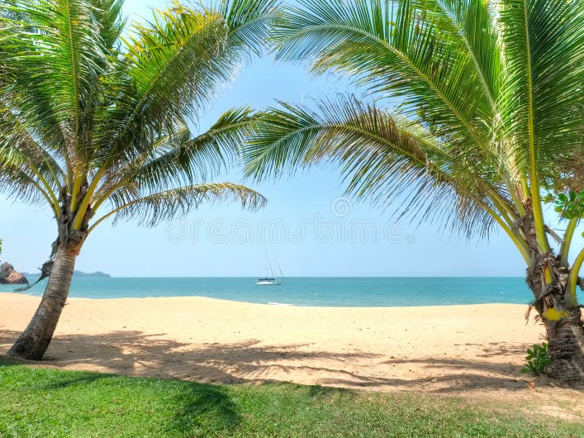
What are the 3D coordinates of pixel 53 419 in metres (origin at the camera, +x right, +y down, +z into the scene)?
(-2.03, 1.70, 3.16)

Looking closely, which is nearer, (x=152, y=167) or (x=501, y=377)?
(x=501, y=377)

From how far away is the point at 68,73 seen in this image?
5.09m

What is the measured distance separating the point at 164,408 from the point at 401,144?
4171mm

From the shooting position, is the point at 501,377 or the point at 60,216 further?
the point at 60,216

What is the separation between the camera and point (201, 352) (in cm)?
726

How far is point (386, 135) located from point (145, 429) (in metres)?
4.28

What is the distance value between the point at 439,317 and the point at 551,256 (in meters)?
8.99

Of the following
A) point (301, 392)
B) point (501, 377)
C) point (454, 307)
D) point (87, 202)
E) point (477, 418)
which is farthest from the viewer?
point (454, 307)

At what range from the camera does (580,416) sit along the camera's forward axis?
347 centimetres

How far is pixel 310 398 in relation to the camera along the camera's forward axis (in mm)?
3802

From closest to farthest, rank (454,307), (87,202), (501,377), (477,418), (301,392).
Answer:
(477,418) → (301,392) → (501,377) → (87,202) → (454,307)

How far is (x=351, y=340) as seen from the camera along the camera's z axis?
8656 millimetres

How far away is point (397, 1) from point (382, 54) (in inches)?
23.7

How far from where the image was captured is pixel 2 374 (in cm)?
444

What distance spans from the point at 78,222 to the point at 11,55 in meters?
2.60

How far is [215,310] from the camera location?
15146 mm

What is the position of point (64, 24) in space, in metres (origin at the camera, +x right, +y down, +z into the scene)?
(-2.90, -2.48, 4.76)

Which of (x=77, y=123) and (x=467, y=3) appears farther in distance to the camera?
(x=77, y=123)

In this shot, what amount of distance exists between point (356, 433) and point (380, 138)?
3573 mm

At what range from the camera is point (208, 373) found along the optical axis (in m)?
5.46

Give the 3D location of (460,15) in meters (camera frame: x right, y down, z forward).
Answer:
(1.94, -2.34, 4.31)

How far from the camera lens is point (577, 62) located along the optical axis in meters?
3.56
